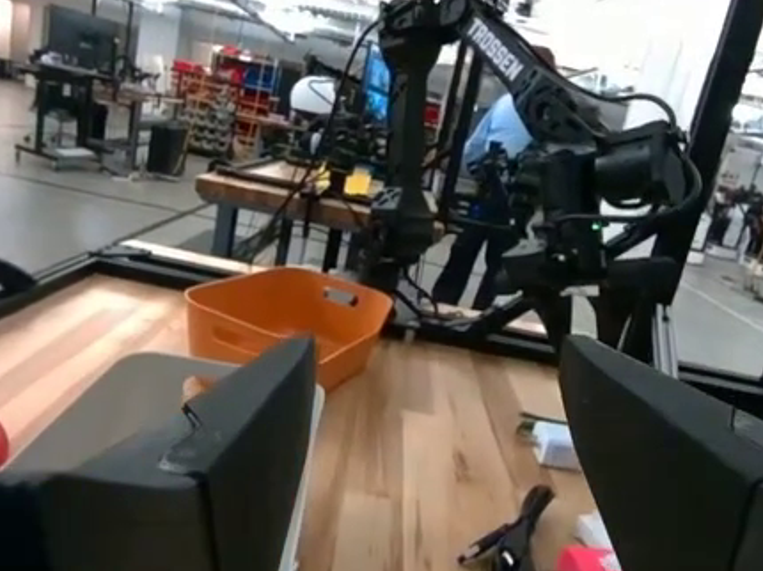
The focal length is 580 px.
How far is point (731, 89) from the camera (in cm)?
69.6
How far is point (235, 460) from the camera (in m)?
0.067
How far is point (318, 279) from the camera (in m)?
0.682
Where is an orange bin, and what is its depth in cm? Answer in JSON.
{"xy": [245, 328], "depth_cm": 49.0}
